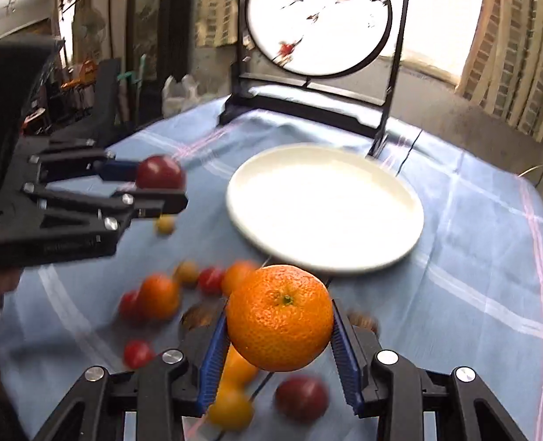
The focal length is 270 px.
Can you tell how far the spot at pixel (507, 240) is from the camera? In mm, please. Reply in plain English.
Relative to the camera, the spot at pixel (507, 240) sits at a depth of 326 mm.
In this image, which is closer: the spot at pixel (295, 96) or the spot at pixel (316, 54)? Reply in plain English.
The nearer to the camera, of the spot at pixel (295, 96) and the spot at pixel (316, 54), is the spot at pixel (316, 54).
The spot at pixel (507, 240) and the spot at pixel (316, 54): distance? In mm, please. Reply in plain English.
The distance of the spot at pixel (507, 240) from the spot at pixel (316, 54) is about 491 mm.
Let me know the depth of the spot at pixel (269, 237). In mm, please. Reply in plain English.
The distance between the lens and the spot at pixel (269, 237) is 314 mm.
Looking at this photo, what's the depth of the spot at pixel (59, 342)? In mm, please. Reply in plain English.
The distance from the camera to the spot at pixel (59, 342) is 190 mm.
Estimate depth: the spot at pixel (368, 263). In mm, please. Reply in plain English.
The picture puts the spot at pixel (368, 263) at a depth of 252 mm.
